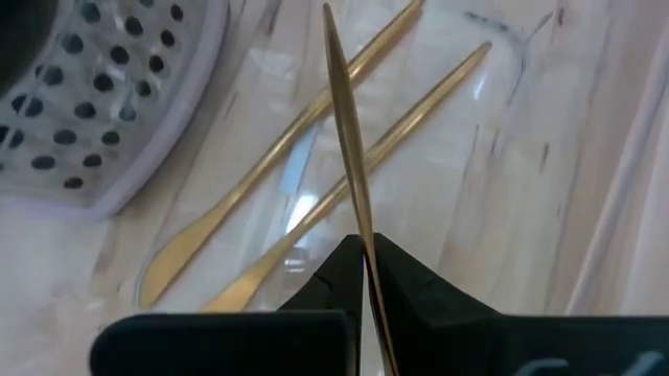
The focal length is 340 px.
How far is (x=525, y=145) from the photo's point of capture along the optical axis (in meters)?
0.183

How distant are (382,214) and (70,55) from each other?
0.482 ft

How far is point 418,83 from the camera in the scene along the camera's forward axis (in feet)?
0.628

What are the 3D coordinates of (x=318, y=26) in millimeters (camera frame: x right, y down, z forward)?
(-11, -99, 202)

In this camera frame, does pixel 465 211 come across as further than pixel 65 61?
Yes

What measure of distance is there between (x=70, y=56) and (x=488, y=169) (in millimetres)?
189

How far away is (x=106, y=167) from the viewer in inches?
5.70

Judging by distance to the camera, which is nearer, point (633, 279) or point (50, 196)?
point (50, 196)

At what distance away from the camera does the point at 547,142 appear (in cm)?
18.2

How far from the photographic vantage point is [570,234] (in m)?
0.174

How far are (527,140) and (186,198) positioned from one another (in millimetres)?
193

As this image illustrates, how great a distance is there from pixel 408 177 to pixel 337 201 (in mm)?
41

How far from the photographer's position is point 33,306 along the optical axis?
192mm

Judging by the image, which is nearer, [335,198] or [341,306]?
[341,306]

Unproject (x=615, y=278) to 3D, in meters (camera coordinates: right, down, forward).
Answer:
(0.141, 0.044, 0.169)

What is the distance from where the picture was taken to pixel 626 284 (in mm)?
168

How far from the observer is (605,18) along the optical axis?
188 millimetres

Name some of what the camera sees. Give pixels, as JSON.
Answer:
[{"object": "thin golden stick", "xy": [345, 136]}]
